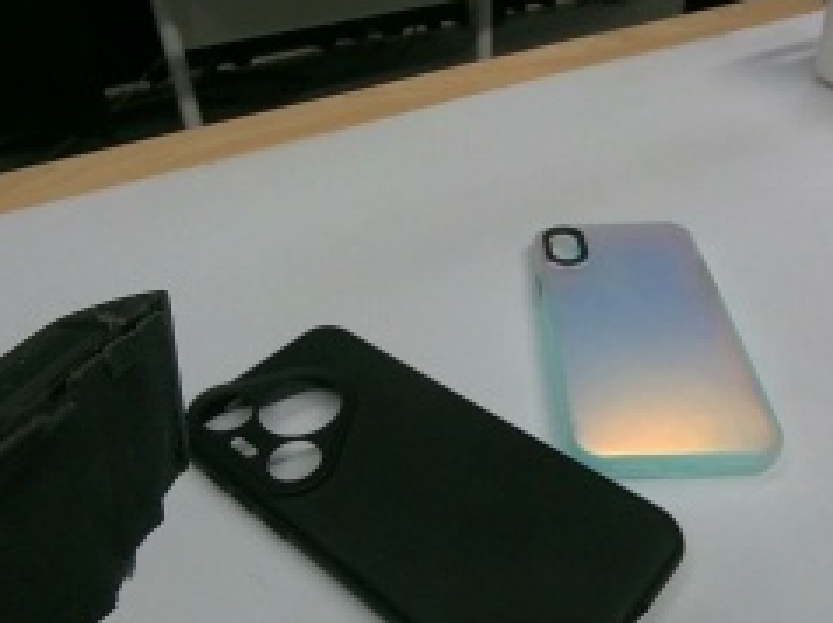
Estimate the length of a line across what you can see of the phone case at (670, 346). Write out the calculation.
Physical span ≈ 7.5 cm
Edges: (552, 367), (735, 335)
Apparent span = sqrt((735 - 552)^2 + (367 - 335)^2) = 186 px
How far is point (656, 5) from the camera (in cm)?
254.9
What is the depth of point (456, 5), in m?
1.917
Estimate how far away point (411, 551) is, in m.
0.219
